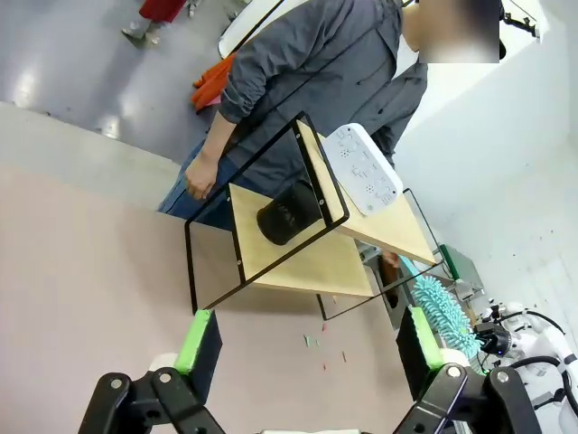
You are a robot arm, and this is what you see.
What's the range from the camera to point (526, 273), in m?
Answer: about 2.705 meters
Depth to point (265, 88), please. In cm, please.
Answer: about 76.4 centimeters
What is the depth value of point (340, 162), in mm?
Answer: about 465 millimeters
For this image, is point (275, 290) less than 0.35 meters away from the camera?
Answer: no
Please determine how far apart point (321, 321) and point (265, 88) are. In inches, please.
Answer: about 24.4 inches
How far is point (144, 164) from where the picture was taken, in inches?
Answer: about 69.2 inches
